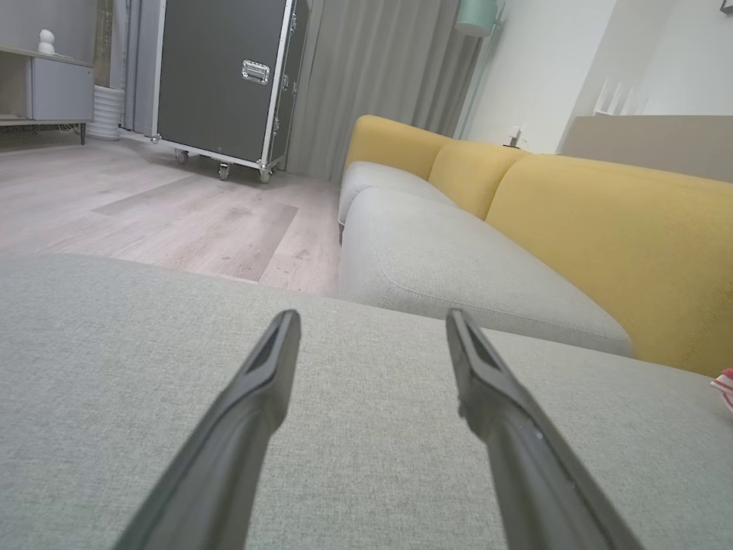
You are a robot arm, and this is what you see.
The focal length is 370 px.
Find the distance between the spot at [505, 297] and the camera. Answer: Looks like 69.2cm.
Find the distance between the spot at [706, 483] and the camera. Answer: Looks like 27.3cm.
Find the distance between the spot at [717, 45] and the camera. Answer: Looks like 136.9cm.
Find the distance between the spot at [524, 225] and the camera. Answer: Looks like 135.6cm.
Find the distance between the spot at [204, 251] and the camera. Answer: Looks like 138.8cm.
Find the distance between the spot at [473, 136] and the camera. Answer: Looks like 305.7cm.
